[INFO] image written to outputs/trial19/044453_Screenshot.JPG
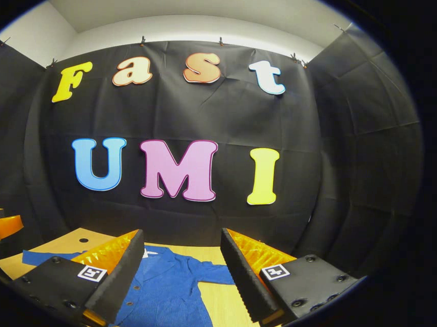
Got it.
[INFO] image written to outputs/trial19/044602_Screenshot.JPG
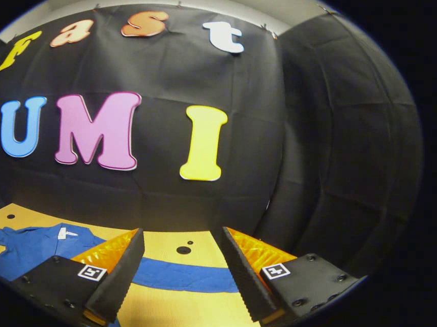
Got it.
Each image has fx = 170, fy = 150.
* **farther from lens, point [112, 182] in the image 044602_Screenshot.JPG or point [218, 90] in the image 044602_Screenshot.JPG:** point [218, 90] in the image 044602_Screenshot.JPG
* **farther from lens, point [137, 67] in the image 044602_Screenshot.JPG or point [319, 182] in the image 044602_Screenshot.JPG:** point [319, 182] in the image 044602_Screenshot.JPG
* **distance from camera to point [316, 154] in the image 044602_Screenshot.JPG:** 68 cm
